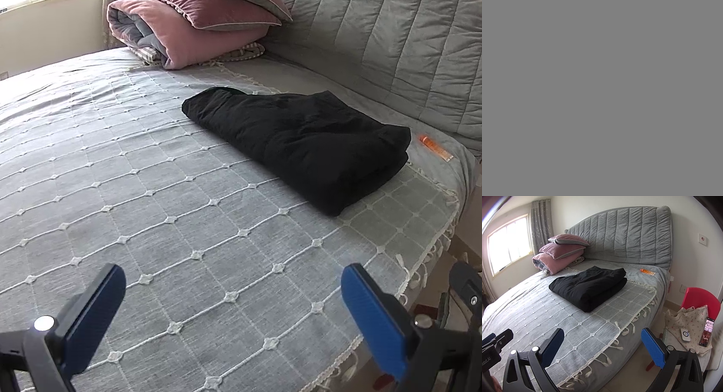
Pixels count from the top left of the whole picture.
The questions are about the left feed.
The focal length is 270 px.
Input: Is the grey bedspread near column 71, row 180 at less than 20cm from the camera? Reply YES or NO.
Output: NO.
